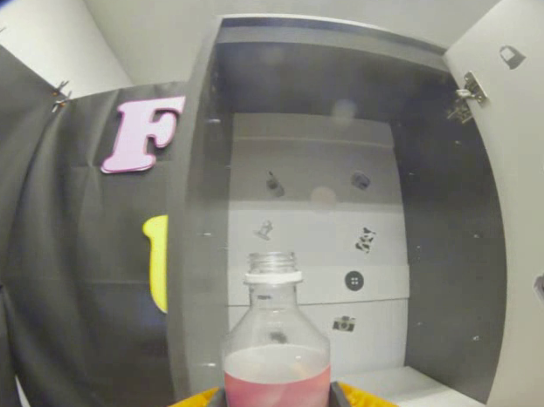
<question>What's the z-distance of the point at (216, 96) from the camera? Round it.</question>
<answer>15 in</answer>
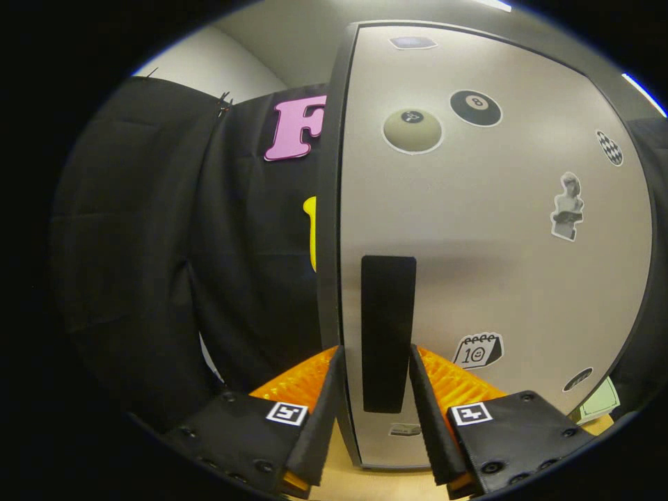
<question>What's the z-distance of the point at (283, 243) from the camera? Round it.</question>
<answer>19 in</answer>
